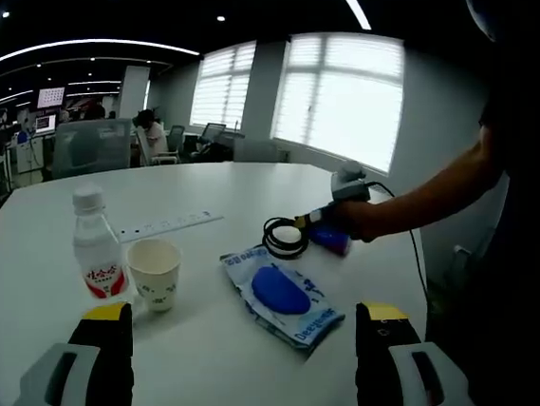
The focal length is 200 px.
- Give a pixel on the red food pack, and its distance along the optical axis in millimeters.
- Not in this picture
- Point to the blue tissue pack, then give the depth in millimeters.
- 331,241, 445 millimetres
- Point to a wipes pack, then give the depth in millimeters.
- 282,292, 281 millimetres
- Give a pixel on a white table, and its distance along the optical axis in millimeters.
- 233,184, 727 millimetres
